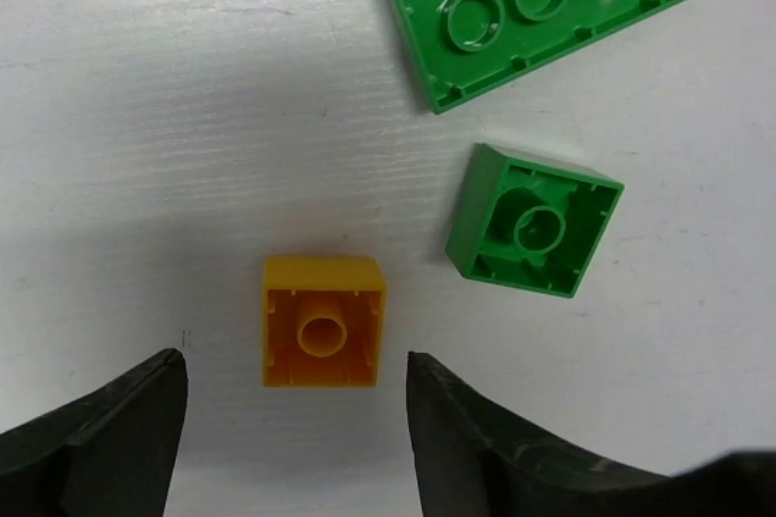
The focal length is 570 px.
Q1. Left or right of the claw is the green lego at <487, 15>?
A1. right

Q2. Quick check: fingertips to the orange-yellow lego at <323, 301>, along the approach axis, how far in cm?
A2. 1.3 cm

Q3. how much to nudge the hand left or right for the orange-yellow lego at <323, 301>
Use cm.
A3. 0.7 cm right

Q4. How far ahead along the tool axis is the green lego at <487, 15> from the TCP in cm?
A4. 5.3 cm

